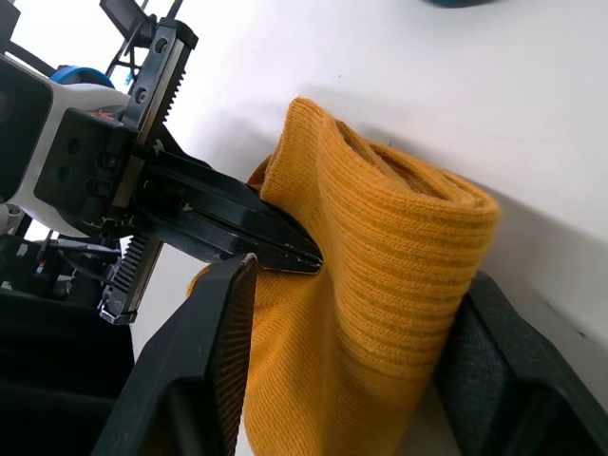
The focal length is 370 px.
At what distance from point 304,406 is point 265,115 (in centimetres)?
16.4

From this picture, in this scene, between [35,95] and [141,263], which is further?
[141,263]

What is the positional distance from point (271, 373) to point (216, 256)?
4.6 cm

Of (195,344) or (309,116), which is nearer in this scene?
(195,344)

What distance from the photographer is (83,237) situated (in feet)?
0.479

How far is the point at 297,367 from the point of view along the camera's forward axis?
96 mm

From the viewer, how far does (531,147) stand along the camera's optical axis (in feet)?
0.302

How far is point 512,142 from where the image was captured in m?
0.096

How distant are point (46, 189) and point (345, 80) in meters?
0.124

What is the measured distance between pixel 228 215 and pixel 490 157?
8.3cm

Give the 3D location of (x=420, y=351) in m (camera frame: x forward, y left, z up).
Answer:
(0.070, -0.022, -0.024)

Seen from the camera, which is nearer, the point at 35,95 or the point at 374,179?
the point at 374,179

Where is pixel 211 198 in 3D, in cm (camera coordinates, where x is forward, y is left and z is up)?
(13.1, 3.3, 1.0)

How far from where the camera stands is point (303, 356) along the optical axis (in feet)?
0.318

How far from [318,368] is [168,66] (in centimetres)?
11.8

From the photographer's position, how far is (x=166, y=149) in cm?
15.2

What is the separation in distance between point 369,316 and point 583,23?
0.304 ft

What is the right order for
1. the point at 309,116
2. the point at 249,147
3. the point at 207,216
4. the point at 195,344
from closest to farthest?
1. the point at 195,344
2. the point at 309,116
3. the point at 207,216
4. the point at 249,147

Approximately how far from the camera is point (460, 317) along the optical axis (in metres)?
0.069

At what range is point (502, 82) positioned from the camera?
10.4 centimetres

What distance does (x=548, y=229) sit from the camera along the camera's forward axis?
83 millimetres

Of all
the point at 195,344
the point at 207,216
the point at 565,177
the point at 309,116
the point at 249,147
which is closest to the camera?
the point at 195,344

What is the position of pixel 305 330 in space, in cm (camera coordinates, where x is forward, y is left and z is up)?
(10.4, 0.0, -2.9)
